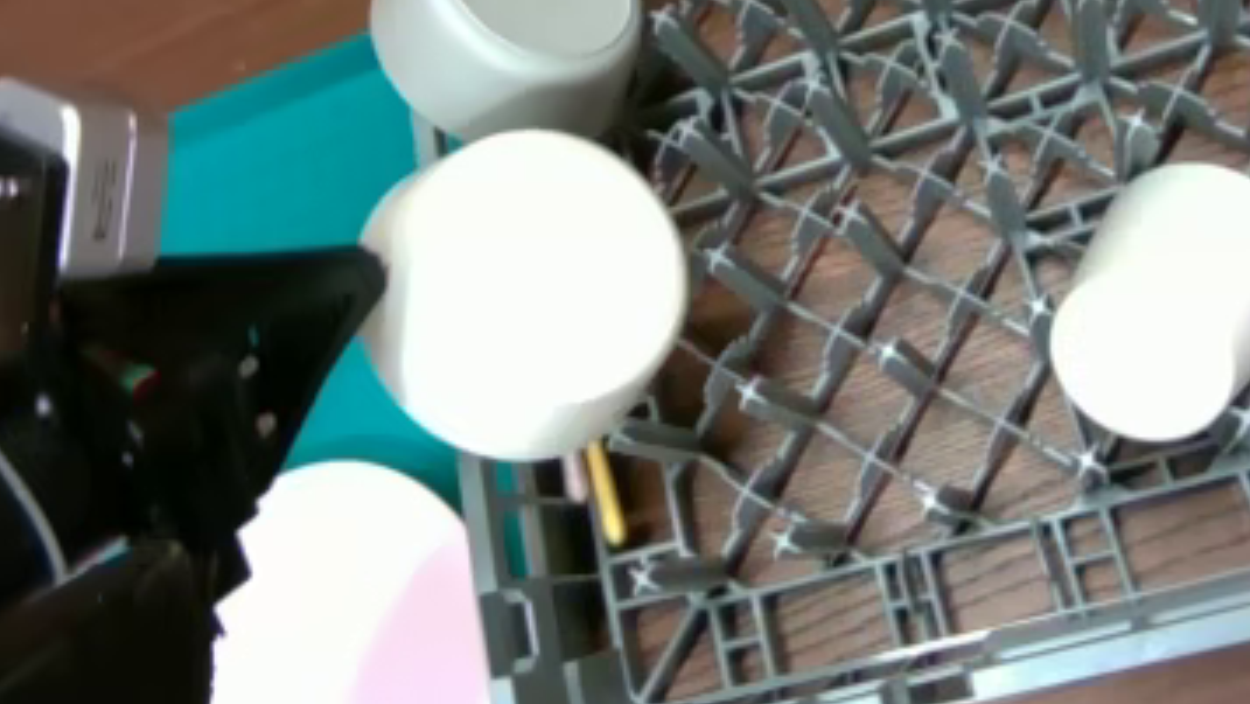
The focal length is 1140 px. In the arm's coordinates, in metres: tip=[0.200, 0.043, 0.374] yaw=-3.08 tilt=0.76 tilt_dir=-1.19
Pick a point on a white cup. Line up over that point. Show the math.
White cup: at (1188, 288)
Where the gripper would land: (1015, 540)
Gap right in the picture ≈ 0.062 m
Gap up in the picture ≈ 0.075 m
Picture right, in the arm's axes = (cos(yaw), sin(yaw)) = (cos(-3.08), sin(-3.08)) = (-0.998, -0.062)
Picture up, in the arm's axes = (-sin(yaw), cos(yaw)) = (0.062, -0.998)
Move = gap right * picture right + gap up * picture up = 0.062 * (-0.998, -0.062) + 0.075 * (0.062, -0.998) = (-0.057, -0.079) m
New position = tip + move = (0.200, 0.043) + (-0.057, -0.079) = (0.143, -0.036) m
Length of the move = sqrt((-0.057)^2 + (-0.079)^2) = 0.097 m
Already lined up (within 0.02 m)? 0.097 >= 0.02, so no
